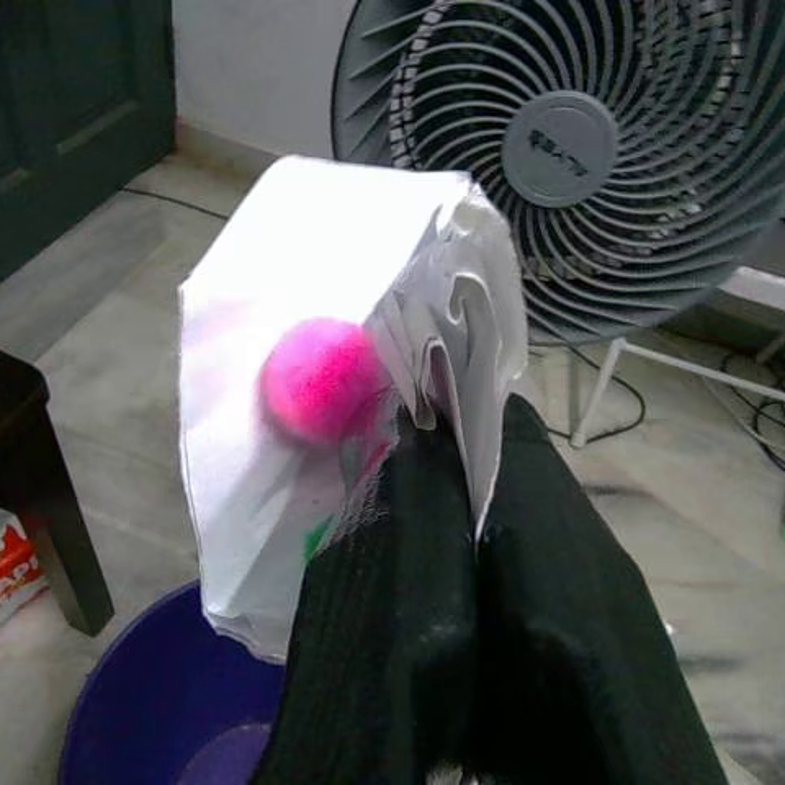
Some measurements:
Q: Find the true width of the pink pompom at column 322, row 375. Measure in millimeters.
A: 19
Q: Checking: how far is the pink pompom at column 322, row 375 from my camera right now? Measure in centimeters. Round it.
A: 11
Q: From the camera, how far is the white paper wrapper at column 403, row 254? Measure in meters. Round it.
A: 0.12
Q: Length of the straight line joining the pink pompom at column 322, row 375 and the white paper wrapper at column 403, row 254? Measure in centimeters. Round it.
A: 3
